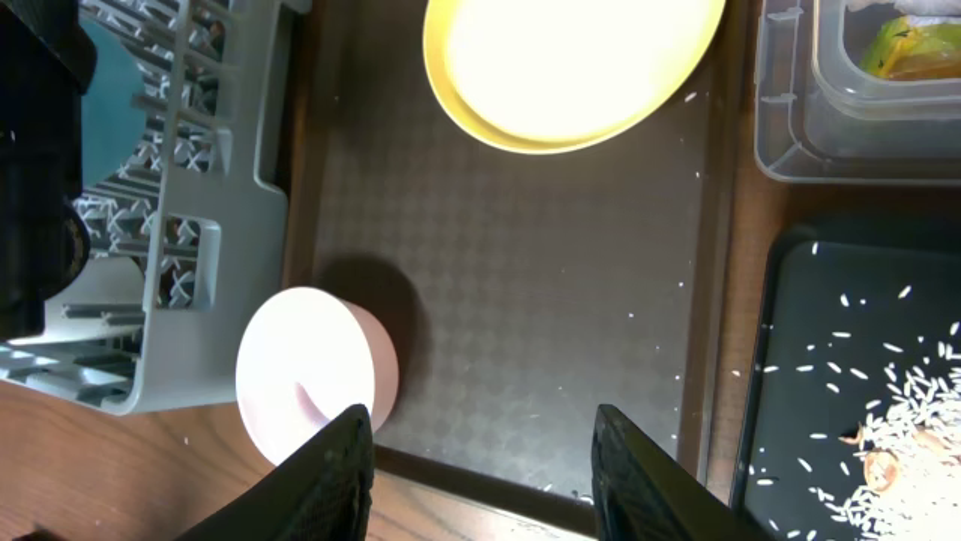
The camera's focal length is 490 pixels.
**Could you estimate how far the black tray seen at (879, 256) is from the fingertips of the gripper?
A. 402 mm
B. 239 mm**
B

